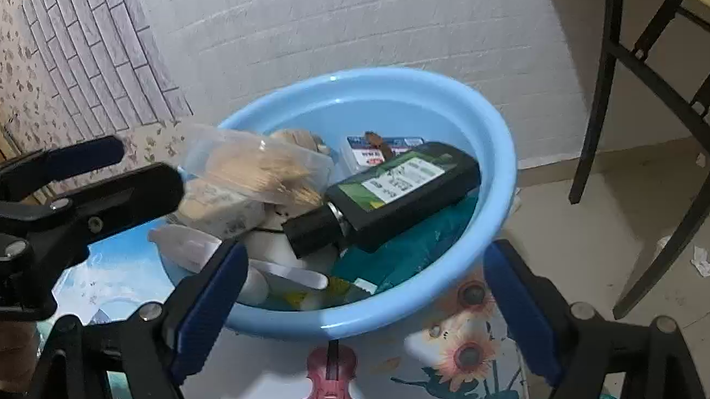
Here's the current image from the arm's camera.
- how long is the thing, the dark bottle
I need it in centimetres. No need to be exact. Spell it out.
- twelve centimetres
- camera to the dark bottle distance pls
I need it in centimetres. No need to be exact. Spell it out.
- eighteen centimetres
